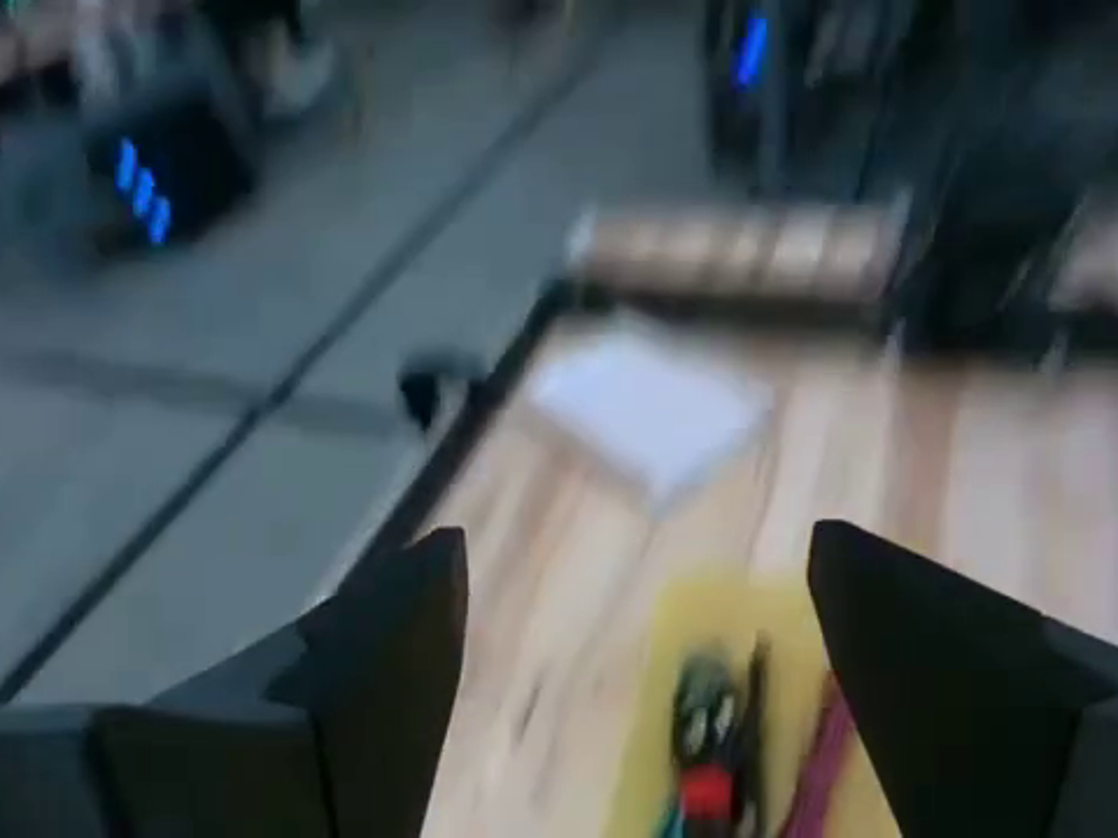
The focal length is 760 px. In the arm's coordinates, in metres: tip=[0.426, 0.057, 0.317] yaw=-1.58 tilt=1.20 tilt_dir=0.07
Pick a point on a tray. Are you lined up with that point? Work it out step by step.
Tray: at (692, 615)
Where the gripper would land, going straight down: below the picture
Gap right in the picture ~ 0.001 m
Gap up in the picture ~ 0.207 m
Picture right, in the arm's axes = (cos(yaw), sin(yaw)) = (cos(-1.58), sin(-1.58)) = (-0.009, -1.000)
Picture up, in the arm's axes = (-sin(yaw), cos(yaw)) = (1.000, -0.009)
Move = gap right * picture right + gap up * picture up = 0.001 * (-0.009, -1.000) + 0.207 * (1.000, -0.009) = (0.207, -0.003) m
Goal = tip + move = (0.426, 0.057) + (0.207, -0.003) = (0.633, 0.054) m
Length of the move = sqrt(0.207**2 + (-0.003)**2) = 0.207 m
Lined up (within 0.02 m)? 0.207 >= 0.02, so no
